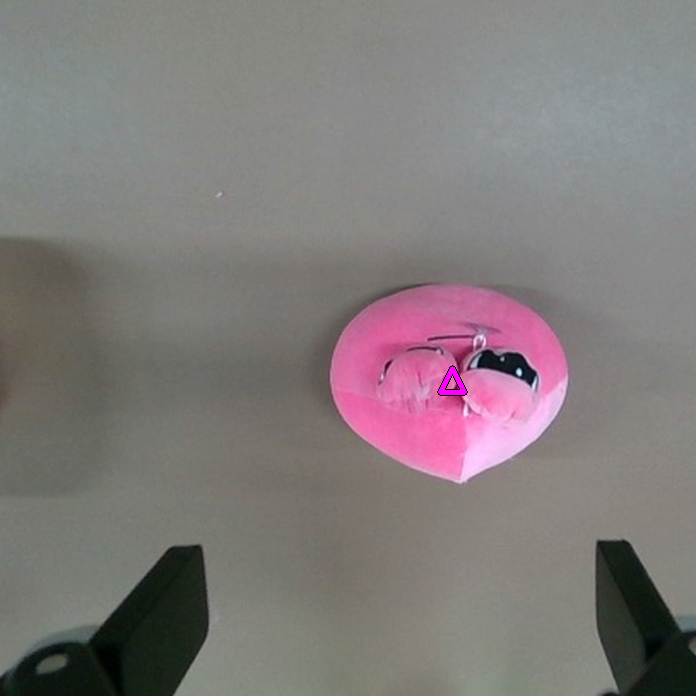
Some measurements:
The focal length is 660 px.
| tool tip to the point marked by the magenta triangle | 279 millimeters |
